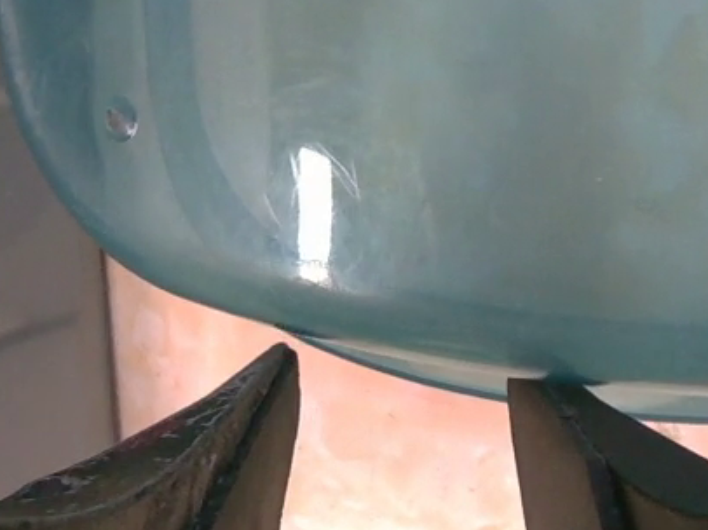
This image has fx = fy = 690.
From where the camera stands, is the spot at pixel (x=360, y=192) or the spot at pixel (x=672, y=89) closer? The spot at pixel (x=672, y=89).
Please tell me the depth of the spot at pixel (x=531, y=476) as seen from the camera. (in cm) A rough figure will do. 12 centimetres.
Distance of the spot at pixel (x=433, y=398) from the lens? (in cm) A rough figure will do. 20 centimetres.
